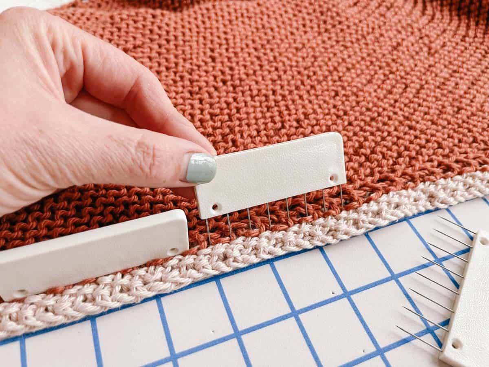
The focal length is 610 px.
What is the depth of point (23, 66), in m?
0.250
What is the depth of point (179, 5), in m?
0.377
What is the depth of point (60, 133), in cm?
23.3
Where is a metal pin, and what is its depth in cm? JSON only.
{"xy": [420, 339], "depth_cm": 25.9}
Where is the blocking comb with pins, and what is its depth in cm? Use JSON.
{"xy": [273, 176], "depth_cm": 27.4}
